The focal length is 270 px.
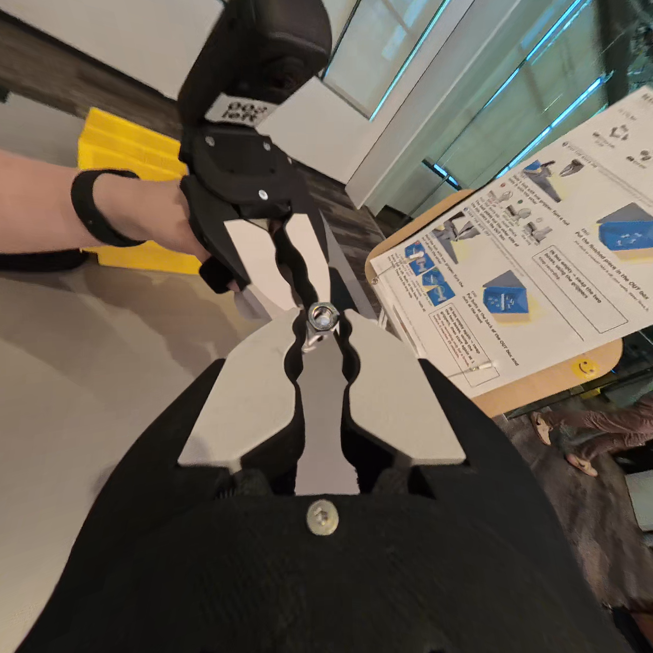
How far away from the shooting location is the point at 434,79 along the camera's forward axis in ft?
8.802

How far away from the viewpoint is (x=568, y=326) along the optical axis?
347 mm

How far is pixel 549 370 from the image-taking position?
0.350 m

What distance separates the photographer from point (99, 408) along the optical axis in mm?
281

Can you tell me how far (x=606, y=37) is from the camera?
125.46 inches

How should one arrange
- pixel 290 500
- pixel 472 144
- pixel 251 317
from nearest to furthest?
pixel 290 500 < pixel 251 317 < pixel 472 144

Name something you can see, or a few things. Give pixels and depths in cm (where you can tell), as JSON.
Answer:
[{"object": "nut", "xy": [321, 316], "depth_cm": 14.7}, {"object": "board", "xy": [530, 265], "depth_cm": 38.3}, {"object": "bolt", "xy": [313, 340]}, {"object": "yellow bin", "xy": [123, 148], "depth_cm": 42.7}]

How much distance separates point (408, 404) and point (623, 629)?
8.970 ft

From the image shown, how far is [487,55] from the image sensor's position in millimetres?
2582

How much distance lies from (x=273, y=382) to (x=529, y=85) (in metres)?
5.207

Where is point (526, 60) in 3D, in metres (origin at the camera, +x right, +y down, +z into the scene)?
(2.293, -3.058, 3.144)

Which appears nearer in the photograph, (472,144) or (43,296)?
(43,296)

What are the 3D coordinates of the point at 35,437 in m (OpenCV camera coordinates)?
(-0.259, 0.099, 0.244)

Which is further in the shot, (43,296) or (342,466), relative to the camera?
(342,466)

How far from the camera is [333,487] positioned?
1.239 feet

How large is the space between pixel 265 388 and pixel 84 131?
54.1 centimetres

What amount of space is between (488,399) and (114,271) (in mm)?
542

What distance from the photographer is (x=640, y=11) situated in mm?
2368
